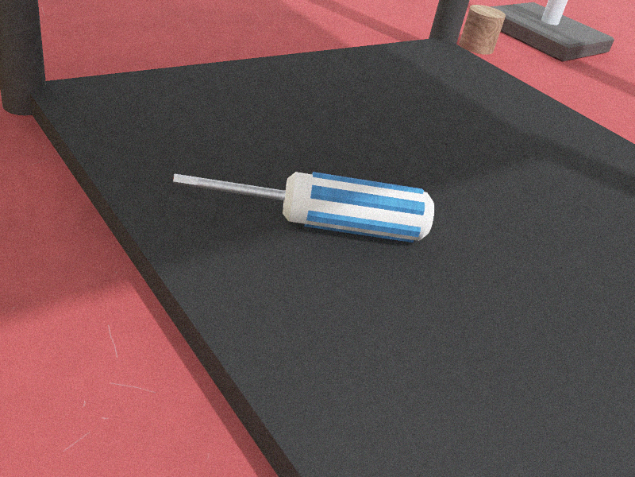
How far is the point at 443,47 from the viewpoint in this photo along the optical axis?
480mm

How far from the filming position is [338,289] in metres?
0.245

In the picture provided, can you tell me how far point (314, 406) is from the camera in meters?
0.200

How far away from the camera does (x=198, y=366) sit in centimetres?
22.1

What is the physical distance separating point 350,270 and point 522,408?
81mm

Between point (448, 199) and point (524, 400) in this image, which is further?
point (448, 199)

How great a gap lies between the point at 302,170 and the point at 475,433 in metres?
0.153

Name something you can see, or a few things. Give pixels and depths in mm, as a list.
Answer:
- cylinder (482, 29): 508 mm

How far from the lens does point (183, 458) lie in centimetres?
19.2

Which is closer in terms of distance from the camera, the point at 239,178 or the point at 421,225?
the point at 421,225

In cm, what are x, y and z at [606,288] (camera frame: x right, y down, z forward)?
(12.3, 2.1, 27.3)

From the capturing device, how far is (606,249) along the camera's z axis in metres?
0.298

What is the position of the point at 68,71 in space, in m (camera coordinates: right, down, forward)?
(-0.146, -0.098, 0.378)

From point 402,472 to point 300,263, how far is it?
0.308 ft

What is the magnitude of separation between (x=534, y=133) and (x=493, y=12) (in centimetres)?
17.4

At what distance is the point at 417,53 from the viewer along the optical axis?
0.461 metres

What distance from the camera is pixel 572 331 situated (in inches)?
9.75

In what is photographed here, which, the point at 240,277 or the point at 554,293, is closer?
the point at 240,277
